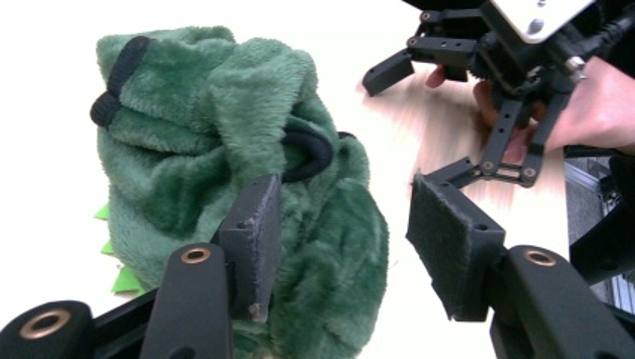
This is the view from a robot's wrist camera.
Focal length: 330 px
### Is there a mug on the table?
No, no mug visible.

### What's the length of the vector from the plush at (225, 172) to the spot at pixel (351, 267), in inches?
2.8 in

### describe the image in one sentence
A crumpled, fuzzy dark green item with black trim and bright green spikes lies on a pale table between black gripper jaws, with a hand and another black gripper at the upper right.

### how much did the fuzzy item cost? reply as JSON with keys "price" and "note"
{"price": null, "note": "can't tell the price from the photo"}

